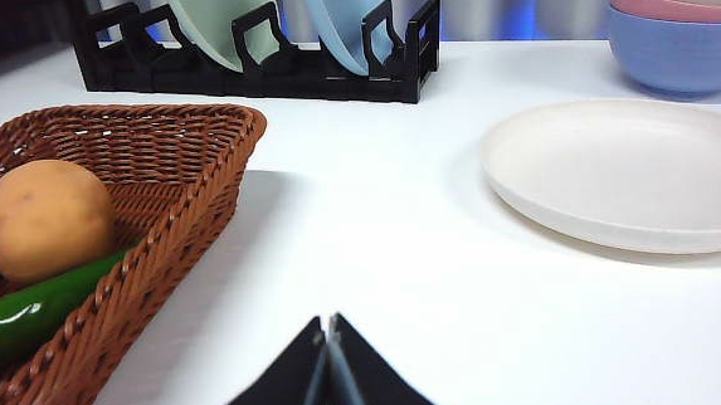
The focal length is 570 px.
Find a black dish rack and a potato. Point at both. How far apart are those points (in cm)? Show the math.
Black dish rack: at (137, 64), depth ~ 65.1 cm
Potato: at (45, 219), depth ~ 28.4 cm
Offset across the image ~ 19.4 cm
Depth offset = 65.1 - 28.4 = 36.7 cm
Distance = sqrt(offset across the image**2 + depth offset**2) = sqrt(19.4**2 + 36.7**2) = 41.5 cm
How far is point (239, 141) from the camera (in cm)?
35.0
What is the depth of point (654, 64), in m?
0.49
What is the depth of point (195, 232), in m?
0.32
